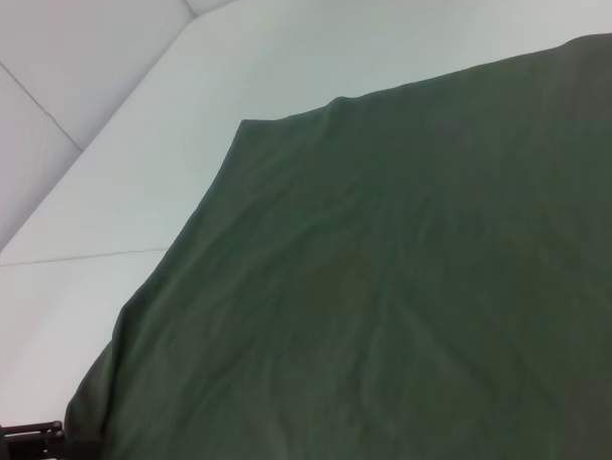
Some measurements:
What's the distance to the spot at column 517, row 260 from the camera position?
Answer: about 35.7 centimetres
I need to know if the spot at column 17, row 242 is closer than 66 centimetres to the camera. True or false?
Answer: false
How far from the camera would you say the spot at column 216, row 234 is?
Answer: about 55.4 centimetres
